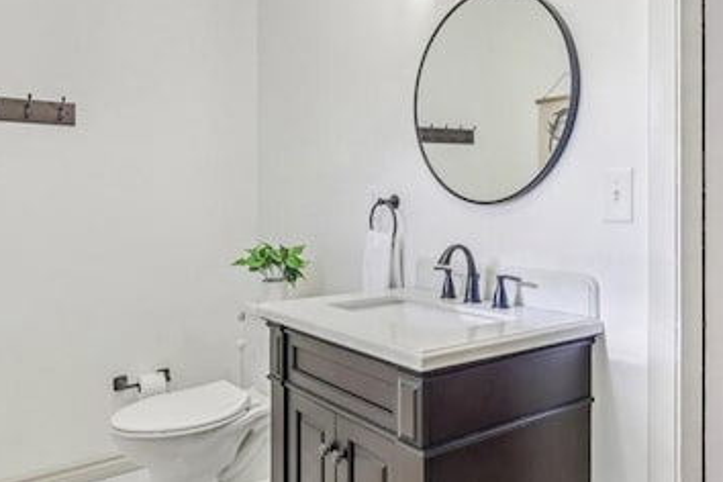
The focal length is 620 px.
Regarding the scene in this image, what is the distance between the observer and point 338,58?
2.59 m

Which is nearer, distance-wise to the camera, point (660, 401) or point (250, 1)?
point (660, 401)

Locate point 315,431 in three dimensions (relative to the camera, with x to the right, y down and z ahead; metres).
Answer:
(-0.12, 0.50, 1.68)

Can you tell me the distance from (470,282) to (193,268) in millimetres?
1648

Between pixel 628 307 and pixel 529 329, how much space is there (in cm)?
27

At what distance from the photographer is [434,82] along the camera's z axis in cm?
209

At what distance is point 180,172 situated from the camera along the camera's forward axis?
118 inches

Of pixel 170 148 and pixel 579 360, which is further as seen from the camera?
pixel 170 148

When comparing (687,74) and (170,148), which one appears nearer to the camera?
(687,74)

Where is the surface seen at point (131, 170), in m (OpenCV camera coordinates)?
(-1.06, -0.33, 2.88)

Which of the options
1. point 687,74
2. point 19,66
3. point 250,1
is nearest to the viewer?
point 687,74

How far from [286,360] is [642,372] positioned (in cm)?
94

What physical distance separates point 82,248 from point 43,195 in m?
0.28

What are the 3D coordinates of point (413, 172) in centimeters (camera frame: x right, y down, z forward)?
(19, -25, 221)

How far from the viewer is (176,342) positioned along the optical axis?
9.92 ft

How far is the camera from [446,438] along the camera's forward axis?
4.36ft

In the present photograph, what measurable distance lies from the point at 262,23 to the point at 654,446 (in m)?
2.60

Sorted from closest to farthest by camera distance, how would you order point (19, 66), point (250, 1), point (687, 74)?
point (687, 74)
point (19, 66)
point (250, 1)

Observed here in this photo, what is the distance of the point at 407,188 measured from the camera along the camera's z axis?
224 cm

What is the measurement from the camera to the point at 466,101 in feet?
6.48

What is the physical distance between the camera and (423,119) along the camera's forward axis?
2141mm

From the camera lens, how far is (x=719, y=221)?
1720 millimetres

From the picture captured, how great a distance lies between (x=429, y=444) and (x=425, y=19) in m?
1.44
